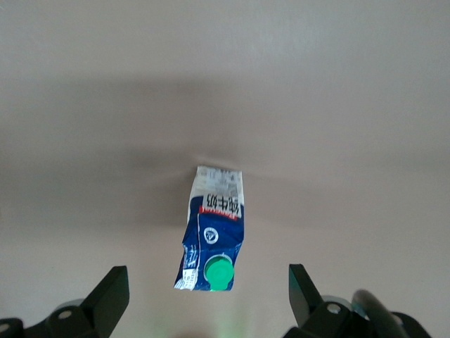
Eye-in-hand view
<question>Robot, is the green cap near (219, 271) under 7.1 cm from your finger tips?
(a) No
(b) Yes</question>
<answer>a</answer>
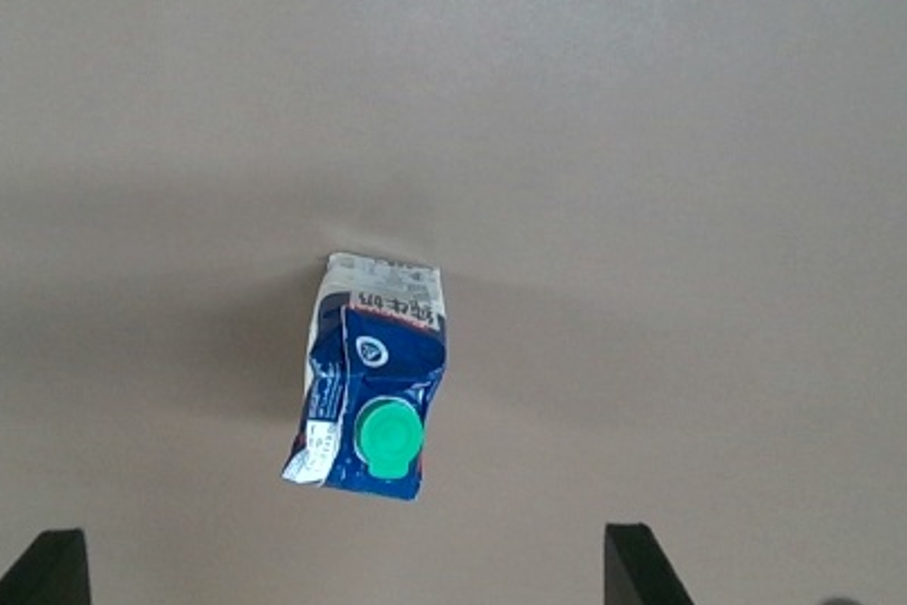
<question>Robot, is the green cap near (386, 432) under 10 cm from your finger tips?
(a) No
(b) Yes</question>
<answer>a</answer>
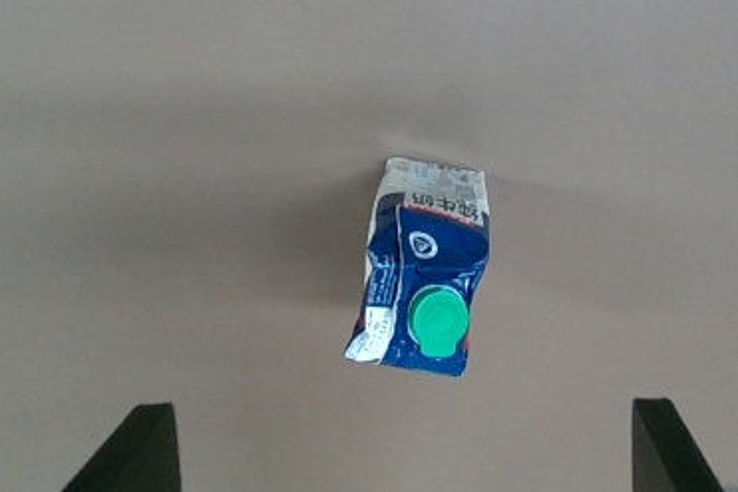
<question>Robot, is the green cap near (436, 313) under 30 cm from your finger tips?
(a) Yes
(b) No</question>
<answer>a</answer>
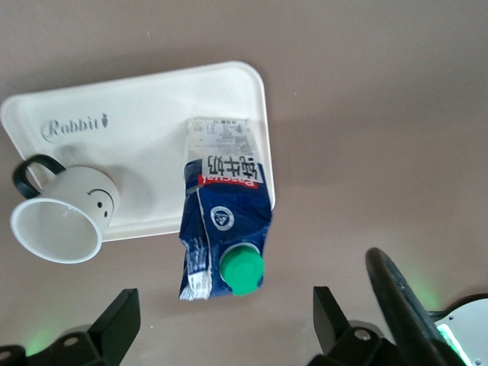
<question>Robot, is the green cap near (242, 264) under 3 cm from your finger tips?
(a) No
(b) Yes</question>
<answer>b</answer>
